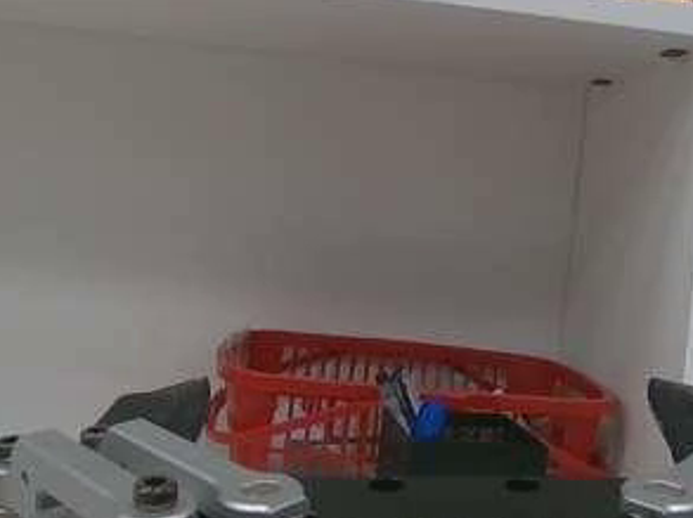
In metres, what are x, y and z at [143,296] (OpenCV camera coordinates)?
(-0.154, 0.028, 0.717)

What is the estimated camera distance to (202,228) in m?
0.716

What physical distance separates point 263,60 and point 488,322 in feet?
0.884

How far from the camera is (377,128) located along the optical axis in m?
0.717

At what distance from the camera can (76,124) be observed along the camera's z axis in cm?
70.6

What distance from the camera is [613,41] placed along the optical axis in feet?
1.708

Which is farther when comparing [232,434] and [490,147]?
[490,147]

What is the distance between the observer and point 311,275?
0.722 meters

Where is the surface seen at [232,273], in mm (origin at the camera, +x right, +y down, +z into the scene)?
(-87, 10, 719)

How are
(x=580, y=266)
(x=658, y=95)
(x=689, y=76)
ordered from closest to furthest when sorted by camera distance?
(x=689, y=76) < (x=658, y=95) < (x=580, y=266)

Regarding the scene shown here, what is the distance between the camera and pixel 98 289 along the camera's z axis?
2.348 feet

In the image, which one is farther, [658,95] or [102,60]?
[102,60]

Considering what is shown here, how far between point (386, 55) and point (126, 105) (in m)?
0.206

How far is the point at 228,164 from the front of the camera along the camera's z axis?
71.3cm

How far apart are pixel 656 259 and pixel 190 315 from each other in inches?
13.84

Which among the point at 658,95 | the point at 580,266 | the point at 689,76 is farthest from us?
the point at 580,266

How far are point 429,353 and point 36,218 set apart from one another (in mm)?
316

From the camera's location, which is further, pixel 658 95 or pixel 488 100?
pixel 488 100

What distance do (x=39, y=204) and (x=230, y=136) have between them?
0.502 feet

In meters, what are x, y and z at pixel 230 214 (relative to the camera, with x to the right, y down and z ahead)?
(-0.089, -0.035, 0.716)

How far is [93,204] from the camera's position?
0.711m

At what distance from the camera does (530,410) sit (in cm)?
55.0

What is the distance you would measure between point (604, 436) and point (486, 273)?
170 millimetres
